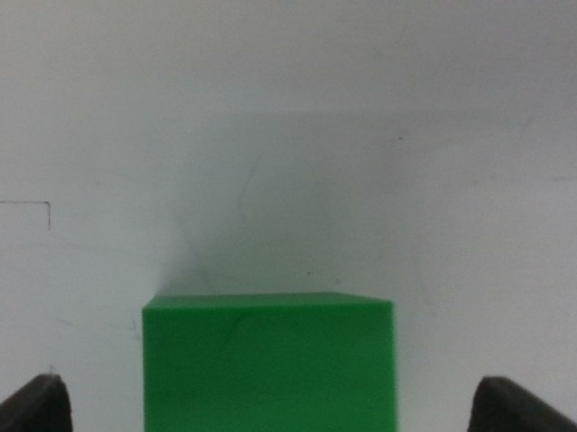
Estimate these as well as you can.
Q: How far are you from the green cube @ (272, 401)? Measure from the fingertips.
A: Something like 1.3 centimetres.
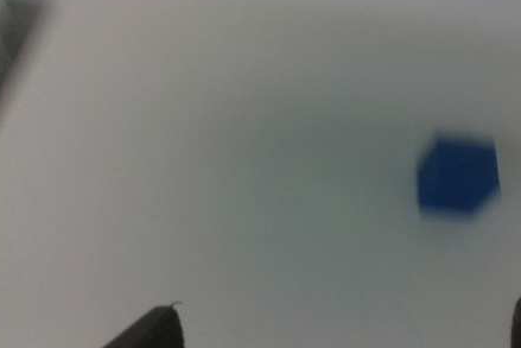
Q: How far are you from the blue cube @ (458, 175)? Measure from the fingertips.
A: Something like 33.0 centimetres.
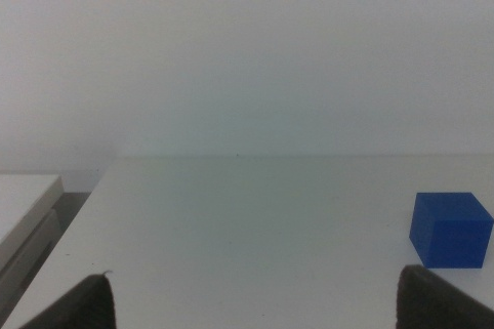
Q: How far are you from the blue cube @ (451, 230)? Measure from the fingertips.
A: Something like 32.5 centimetres.
